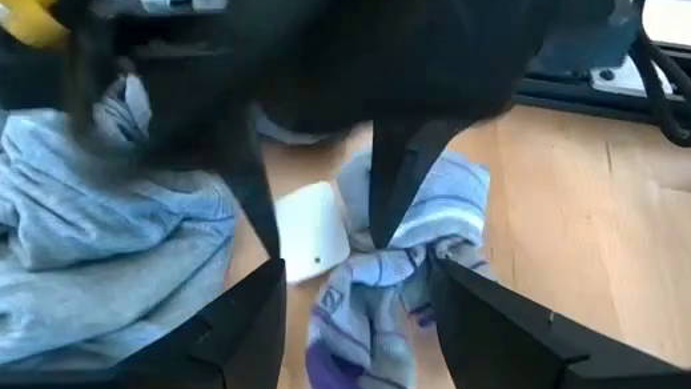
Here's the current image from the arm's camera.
Roughly how far is the surface at (389, 173) from the surface at (164, 283) in the actual scene?
about 11 cm
Distance of the surface at (329, 223) from the lens?
about 20 cm
Checking: how far is the surface at (641, 209) from my camera right now?
about 27 cm
